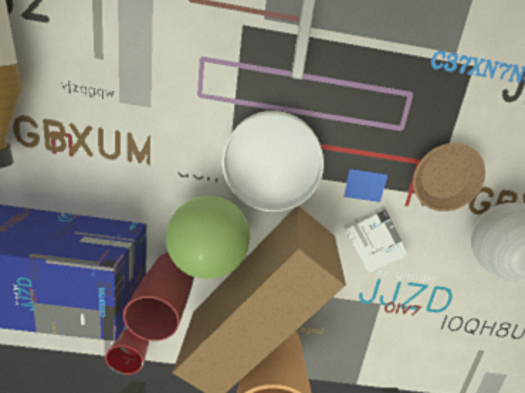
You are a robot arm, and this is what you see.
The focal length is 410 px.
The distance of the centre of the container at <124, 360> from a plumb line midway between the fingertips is 23.3 centimetres.
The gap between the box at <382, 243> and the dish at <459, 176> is 2.7 centimetres.
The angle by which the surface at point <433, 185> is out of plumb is 89°.
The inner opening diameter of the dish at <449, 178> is 5.5 centimetres.
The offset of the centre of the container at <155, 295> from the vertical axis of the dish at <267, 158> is 14.1 centimetres.
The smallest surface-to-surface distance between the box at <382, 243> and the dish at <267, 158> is 4.5 centimetres.
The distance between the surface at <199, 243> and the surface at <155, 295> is 5.4 centimetres.
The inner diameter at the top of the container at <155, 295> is 4.0 centimetres.
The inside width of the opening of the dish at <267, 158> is 7.7 centimetres.
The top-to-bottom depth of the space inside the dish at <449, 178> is 0.8 centimetres.
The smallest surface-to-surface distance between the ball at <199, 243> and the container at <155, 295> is 1.1 centimetres.
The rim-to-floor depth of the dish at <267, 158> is 1.3 centimetres.
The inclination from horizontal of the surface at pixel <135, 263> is 90°.
